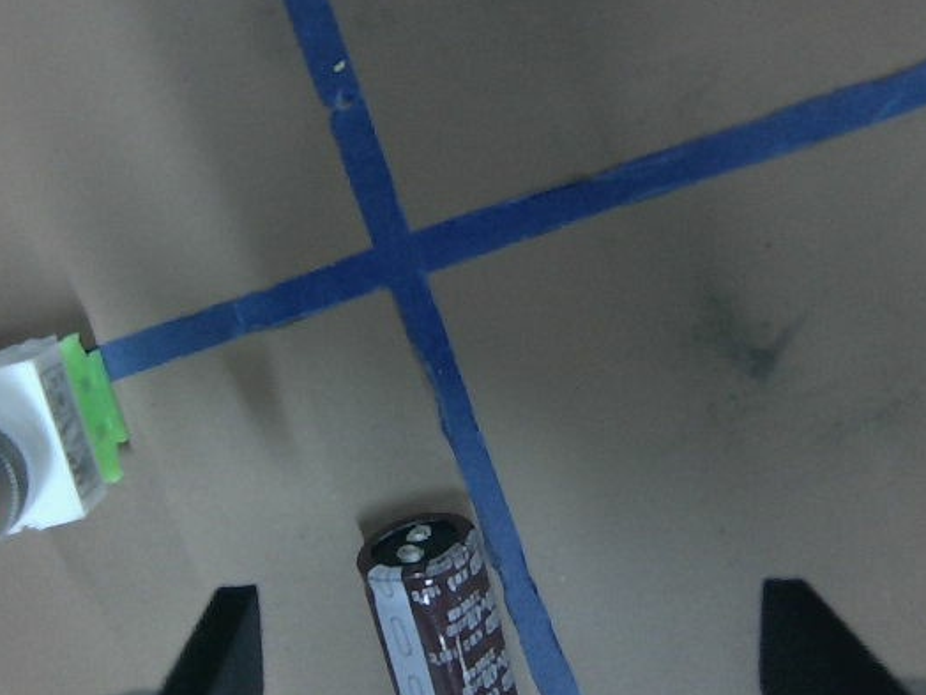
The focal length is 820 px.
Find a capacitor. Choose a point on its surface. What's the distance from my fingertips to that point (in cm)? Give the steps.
Where the fingertips would meet: pixel (502, 600), depth ≈ 16.0 cm
Capacitor: pixel (432, 600), depth ≈ 18.7 cm
Ahead = object depth - fingertip depth = 18.7 - 16.0 = 2.7 cm
Right of the fingertips ≈ -1.4 cm
Down from the fingertips ≈ 1.0 cm
Total distance = √(ahead² + right² + down²) = √(2.7² + (-1.4)² + 1.0²) = 3.2 cm
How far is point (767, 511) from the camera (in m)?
0.217
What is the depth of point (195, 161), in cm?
19.5
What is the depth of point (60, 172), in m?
0.194
